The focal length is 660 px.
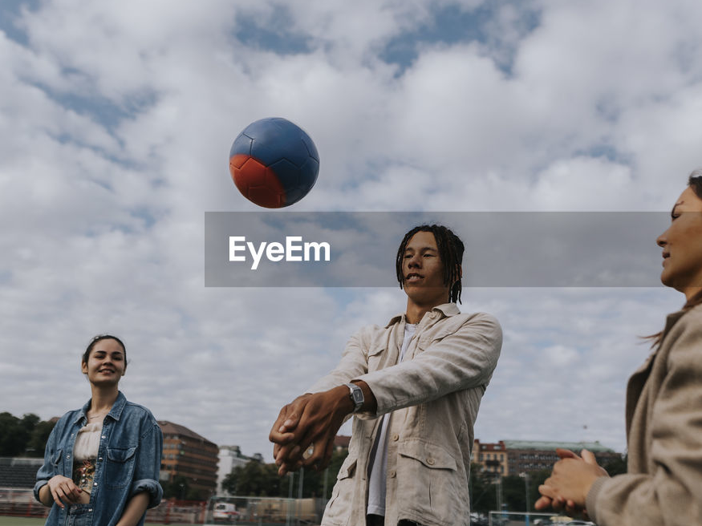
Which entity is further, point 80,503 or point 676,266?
point 80,503

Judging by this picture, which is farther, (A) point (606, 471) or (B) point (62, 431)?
(B) point (62, 431)

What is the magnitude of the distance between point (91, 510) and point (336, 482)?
4.90 ft

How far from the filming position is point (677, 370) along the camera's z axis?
4.49ft

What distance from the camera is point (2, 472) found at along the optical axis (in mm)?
63661

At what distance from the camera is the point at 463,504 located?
2374mm

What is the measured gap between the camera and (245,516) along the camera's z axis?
153 feet

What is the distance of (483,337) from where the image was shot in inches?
97.8

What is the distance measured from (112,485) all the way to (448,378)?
219cm

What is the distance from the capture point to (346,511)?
7.90 feet

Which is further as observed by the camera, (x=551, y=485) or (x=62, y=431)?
(x=62, y=431)

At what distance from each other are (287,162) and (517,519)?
53888 millimetres

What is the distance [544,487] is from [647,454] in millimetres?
348

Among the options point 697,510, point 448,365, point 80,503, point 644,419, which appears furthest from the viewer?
point 80,503

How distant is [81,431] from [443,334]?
7.61ft

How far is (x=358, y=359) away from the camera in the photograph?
292 cm

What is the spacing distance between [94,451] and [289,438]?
2.23 m

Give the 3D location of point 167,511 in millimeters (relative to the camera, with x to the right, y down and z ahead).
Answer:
(-11629, 15718, 42053)

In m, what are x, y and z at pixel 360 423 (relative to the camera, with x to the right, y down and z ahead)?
(0.04, 0.62, 2.56)

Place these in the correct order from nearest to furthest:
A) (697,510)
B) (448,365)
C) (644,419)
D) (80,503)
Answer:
(697,510), (644,419), (448,365), (80,503)

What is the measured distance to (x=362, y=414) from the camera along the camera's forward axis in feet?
6.66

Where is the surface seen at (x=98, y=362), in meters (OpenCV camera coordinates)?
(-1.47, 0.58, 3.84)

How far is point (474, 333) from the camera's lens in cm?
249
